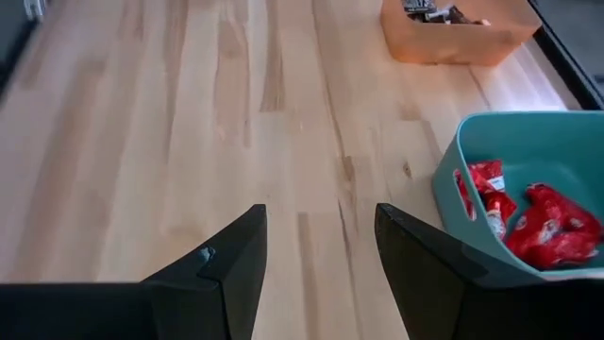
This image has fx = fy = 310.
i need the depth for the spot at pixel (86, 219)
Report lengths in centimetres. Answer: 28.4 centimetres.
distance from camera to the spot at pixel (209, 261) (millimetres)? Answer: 66 millimetres.
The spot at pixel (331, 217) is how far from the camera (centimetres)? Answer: 30.7 centimetres.
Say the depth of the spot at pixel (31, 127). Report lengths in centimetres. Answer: 32.6 centimetres.
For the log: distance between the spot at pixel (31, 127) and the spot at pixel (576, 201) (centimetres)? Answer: 59.8 centimetres.
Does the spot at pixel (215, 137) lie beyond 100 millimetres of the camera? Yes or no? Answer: Yes.
